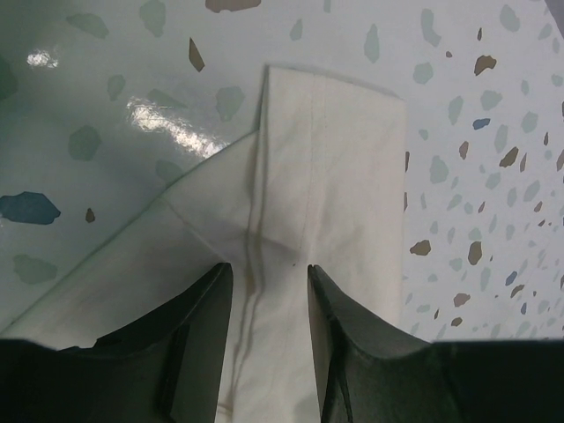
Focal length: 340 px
Please find the distance between the off-white cloth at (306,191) and the gripper's fingertips. Answer in a sentence. Answer: The Euclidean distance from the gripper fingertips to the off-white cloth is 0.039 m.
